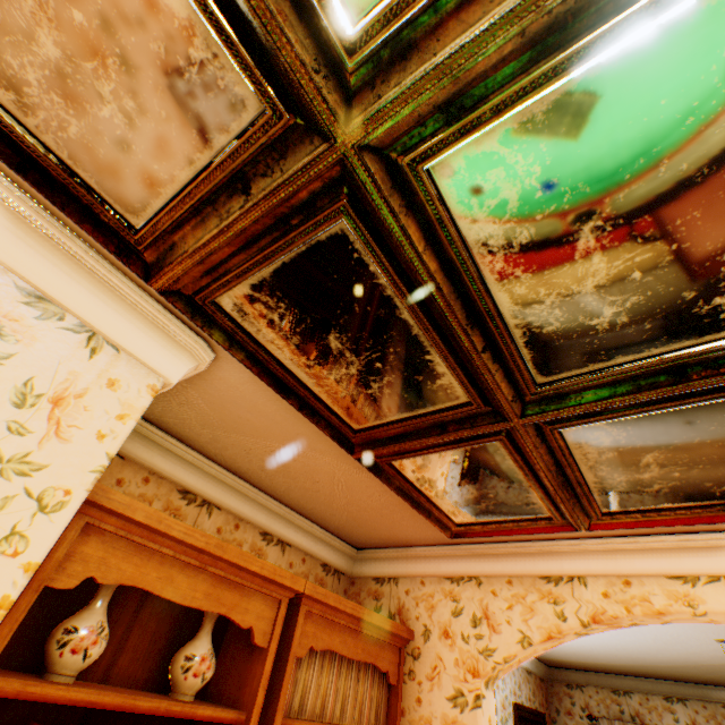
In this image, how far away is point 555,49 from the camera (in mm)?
812

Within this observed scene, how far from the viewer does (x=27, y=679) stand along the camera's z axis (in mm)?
1276

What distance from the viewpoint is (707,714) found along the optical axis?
6.16m

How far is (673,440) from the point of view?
174 cm

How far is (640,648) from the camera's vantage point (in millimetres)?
5164

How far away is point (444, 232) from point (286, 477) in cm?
225

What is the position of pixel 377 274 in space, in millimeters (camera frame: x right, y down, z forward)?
(56, -320, 1322)

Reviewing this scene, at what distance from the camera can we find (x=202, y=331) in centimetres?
172

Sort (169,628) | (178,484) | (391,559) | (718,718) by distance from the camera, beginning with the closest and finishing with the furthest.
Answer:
1. (169,628)
2. (178,484)
3. (391,559)
4. (718,718)

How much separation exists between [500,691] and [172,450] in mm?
6562

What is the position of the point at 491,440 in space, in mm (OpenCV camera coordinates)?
(684, 413, 1928)

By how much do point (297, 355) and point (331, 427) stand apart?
0.57 metres

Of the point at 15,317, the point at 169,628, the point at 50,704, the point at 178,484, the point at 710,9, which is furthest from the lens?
the point at 178,484

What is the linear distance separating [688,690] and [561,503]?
7851 mm

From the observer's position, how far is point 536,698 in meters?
6.83

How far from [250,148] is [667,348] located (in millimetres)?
1607

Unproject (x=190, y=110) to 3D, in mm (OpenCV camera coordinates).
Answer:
(-485, -713, 1025)

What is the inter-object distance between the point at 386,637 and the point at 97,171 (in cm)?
334

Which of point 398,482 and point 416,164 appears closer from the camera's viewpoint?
point 416,164

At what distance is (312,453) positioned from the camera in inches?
95.9

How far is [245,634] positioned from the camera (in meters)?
2.13

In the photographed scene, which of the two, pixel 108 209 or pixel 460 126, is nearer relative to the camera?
pixel 460 126

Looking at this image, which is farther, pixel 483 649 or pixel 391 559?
pixel 391 559
